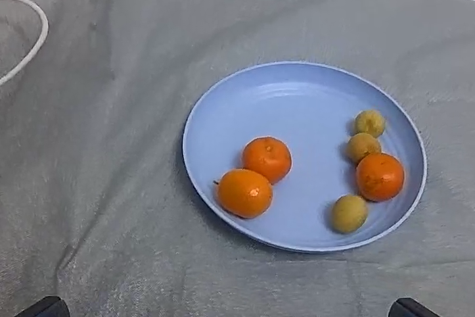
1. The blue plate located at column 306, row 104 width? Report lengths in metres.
About 0.20 m
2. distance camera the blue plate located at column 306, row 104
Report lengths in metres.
About 0.43 m
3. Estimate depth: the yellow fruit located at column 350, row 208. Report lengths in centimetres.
About 35 cm
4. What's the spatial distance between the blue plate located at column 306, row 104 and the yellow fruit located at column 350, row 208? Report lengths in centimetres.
About 12 cm
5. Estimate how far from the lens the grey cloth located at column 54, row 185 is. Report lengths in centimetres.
About 36 cm
